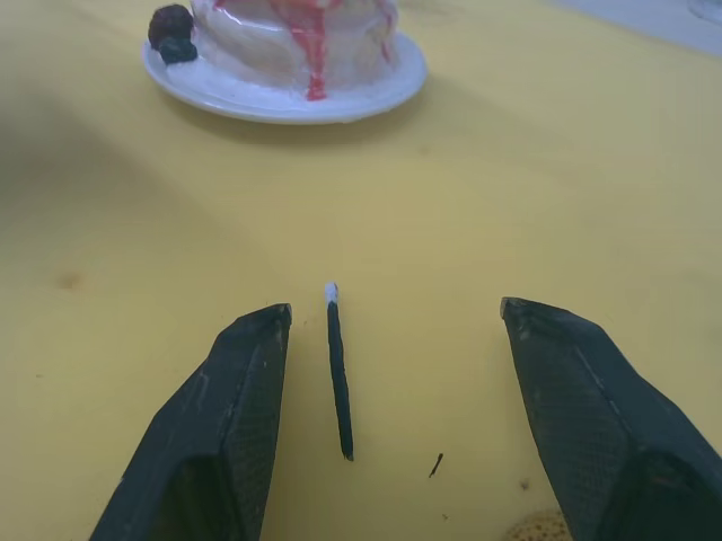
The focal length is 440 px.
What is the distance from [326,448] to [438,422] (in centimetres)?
2.5

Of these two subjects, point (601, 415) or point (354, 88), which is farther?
point (354, 88)

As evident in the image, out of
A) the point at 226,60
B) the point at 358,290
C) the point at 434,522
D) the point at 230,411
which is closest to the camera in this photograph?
the point at 230,411

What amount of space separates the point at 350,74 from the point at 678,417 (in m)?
0.154

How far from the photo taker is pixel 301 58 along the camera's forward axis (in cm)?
16.2

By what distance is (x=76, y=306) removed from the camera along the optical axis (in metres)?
0.109

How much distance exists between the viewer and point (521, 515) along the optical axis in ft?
0.282

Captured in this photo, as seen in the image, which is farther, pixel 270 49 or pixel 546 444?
pixel 270 49

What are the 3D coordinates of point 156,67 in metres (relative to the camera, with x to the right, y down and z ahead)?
(-0.082, -0.080, 0.176)

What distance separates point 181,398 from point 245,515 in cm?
1.9

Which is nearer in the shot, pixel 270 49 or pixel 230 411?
pixel 230 411

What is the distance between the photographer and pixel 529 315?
8.8 cm

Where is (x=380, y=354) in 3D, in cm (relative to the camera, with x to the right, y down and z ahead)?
(0.5, 2.1, 10.7)

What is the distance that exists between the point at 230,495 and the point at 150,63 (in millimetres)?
175

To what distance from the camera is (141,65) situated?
0.674 feet

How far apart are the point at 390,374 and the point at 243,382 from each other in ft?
0.146

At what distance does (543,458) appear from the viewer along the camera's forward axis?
0.080 meters

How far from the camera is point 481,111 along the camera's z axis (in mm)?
204

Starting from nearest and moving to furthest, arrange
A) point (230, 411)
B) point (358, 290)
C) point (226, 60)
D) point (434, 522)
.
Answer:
point (230, 411)
point (434, 522)
point (358, 290)
point (226, 60)

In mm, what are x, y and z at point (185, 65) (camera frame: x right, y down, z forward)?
(-70, -80, 175)

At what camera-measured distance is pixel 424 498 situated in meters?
0.087

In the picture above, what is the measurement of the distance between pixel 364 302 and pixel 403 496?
47 millimetres

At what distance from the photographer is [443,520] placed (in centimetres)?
8.5
